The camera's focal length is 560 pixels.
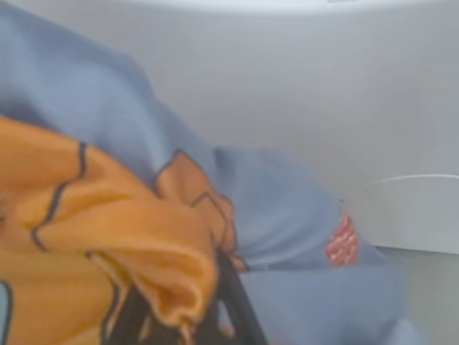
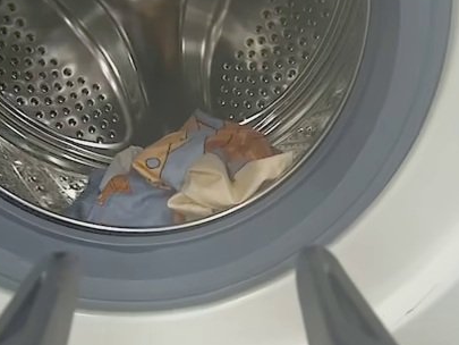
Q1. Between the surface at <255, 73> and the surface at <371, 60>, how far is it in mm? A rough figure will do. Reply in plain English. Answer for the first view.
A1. The Euclidean distance from the surface at <371, 60> to the surface at <255, 73> measures 47 mm.

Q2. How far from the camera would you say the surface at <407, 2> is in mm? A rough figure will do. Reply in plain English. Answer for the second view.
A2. The distance between the lens and the surface at <407, 2> is 276 mm.

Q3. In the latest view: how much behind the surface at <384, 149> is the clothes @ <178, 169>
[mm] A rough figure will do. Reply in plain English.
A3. The difference in camera distance, the clothes @ <178, 169> minus the surface at <384, 149>, is 163 mm.

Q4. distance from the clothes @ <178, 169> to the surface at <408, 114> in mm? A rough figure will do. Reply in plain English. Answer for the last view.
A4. Between the clothes @ <178, 169> and the surface at <408, 114>, the distance is 226 mm.

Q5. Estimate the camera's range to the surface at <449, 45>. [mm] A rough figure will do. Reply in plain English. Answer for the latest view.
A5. From where the picture was taken, the surface at <449, 45> is about 294 mm away.

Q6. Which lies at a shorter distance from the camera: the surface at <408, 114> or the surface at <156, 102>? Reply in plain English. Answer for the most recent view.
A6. Between the surface at <408, 114> and the surface at <156, 102>, the lens is nearest to the surface at <408, 114>.

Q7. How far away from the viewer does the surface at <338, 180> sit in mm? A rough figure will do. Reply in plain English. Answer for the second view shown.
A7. Relative to the camera, the surface at <338, 180> sits at a depth of 327 mm.

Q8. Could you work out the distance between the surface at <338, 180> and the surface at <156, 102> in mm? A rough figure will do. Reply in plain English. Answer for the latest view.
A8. The distance of the surface at <338, 180> from the surface at <156, 102> is about 304 mm.

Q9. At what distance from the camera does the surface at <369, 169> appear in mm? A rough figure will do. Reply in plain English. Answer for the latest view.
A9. Seen from the camera, the surface at <369, 169> lies at a depth of 322 mm.

